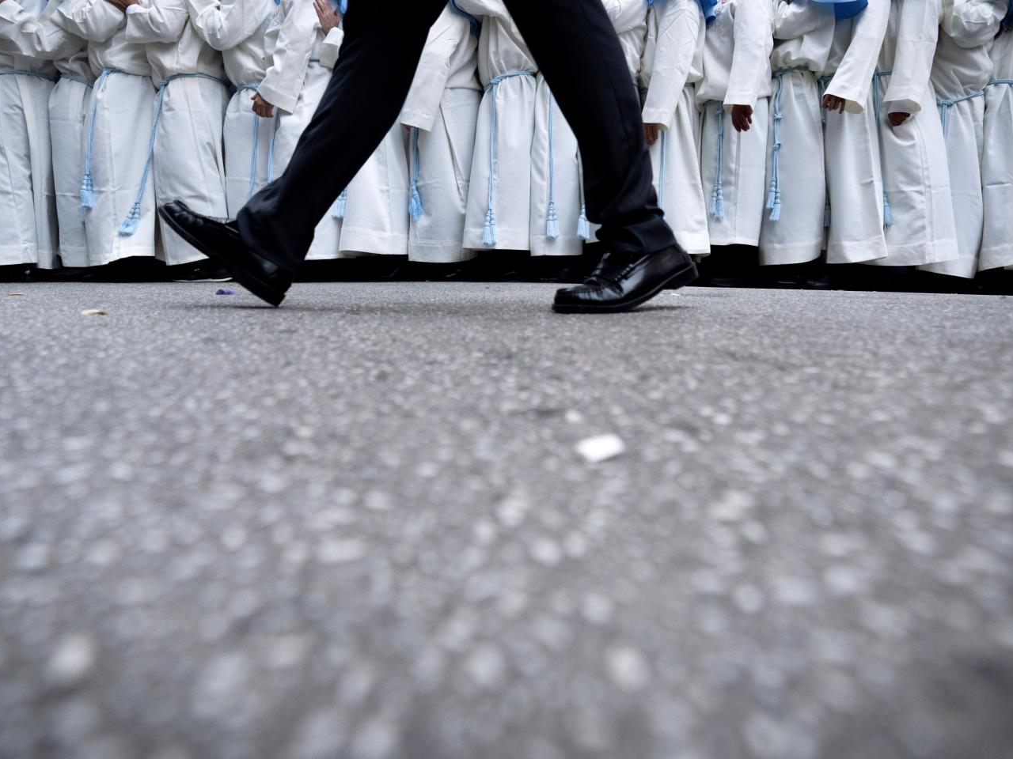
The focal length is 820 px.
1. does the camera sit more than 4 ft from the surface at column 80, row 651
No.
2. Give me the range from the camera to the shoe sole located at column 632, row 302. Tell me briefly.
About 5.1 ft from the camera.
3. Depth to the black leather shoe located at column 626, row 282, please. Tell me briefly.
5.0 ft.
4. quick q: the surface at column 515, row 625 farther from cam than the surface at column 386, row 39?
No.
5. Say the depth of the black dress shoe located at column 229, row 251. Tell me briefly.
5.1 ft, roughly.
6. How far off is the black dress shoe located at column 229, row 251 from the black leather shoe located at column 626, row 282? Tell me briefly.
Close to 2.5 ft.
7. please estimate depth for the surface at column 562, row 5
Answer in a sentence.
The surface at column 562, row 5 sits about 4.7 ft away.
8. In the actual world, the surface at column 562, row 5 is how far from the shoe sole located at column 632, row 302? Tell me briefly.
Straight line: 1.8 ft.
